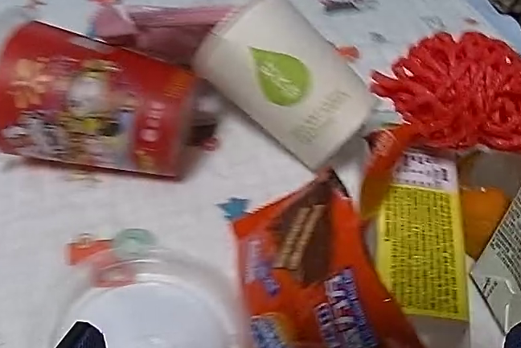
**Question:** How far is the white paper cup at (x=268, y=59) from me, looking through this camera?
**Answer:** 23.3 cm.

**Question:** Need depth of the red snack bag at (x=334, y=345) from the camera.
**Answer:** 15.3 cm.

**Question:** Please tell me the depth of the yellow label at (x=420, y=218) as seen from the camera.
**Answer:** 19.2 cm.

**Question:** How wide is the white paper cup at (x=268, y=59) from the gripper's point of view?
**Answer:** 5.6 cm.

